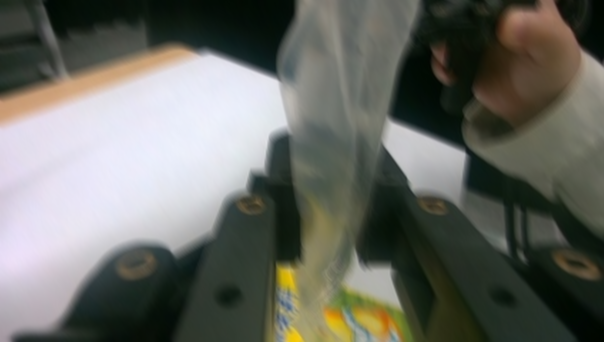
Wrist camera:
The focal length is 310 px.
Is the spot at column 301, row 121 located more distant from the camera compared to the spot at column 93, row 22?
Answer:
no
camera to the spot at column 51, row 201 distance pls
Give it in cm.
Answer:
28.4
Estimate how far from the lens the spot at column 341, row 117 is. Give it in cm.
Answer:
7.2
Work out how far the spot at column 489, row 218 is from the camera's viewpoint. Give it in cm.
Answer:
129.1
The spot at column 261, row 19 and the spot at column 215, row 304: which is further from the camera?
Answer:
spot at column 261, row 19
